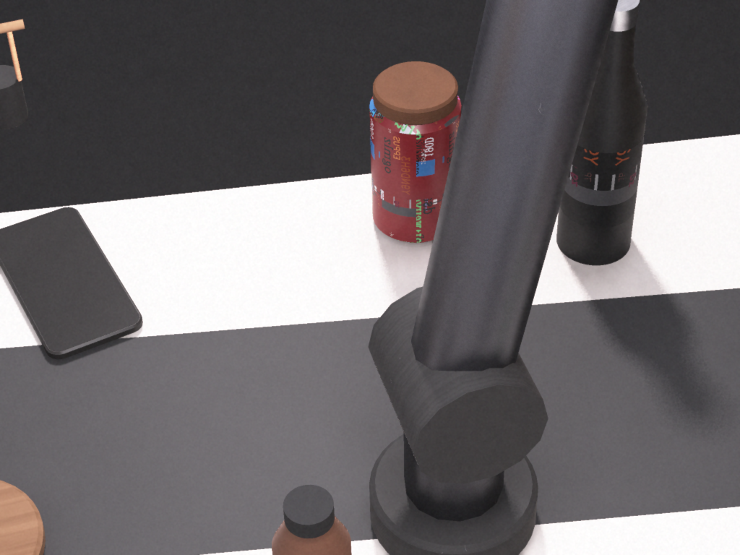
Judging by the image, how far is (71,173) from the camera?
105.37 inches

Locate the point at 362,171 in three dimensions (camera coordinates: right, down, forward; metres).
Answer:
(-0.013, -0.178, 2.663)

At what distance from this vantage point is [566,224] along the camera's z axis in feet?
4.104

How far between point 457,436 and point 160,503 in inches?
9.92

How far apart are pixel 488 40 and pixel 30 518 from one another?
482 millimetres

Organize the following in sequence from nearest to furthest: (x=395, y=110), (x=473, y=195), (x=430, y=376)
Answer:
(x=473, y=195), (x=430, y=376), (x=395, y=110)

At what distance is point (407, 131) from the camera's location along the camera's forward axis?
3.943 feet

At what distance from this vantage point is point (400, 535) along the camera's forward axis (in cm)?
103.2

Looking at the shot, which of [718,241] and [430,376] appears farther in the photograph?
[718,241]

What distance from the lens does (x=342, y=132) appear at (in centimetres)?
274.1

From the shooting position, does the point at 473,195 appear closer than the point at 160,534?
Yes

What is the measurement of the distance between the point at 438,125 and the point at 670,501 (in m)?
0.332

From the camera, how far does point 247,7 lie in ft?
9.928

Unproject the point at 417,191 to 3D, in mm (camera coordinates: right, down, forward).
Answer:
(37, -67, 1241)

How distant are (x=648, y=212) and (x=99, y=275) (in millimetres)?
451

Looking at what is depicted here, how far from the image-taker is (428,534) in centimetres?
102.9

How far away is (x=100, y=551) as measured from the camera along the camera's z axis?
1068 mm
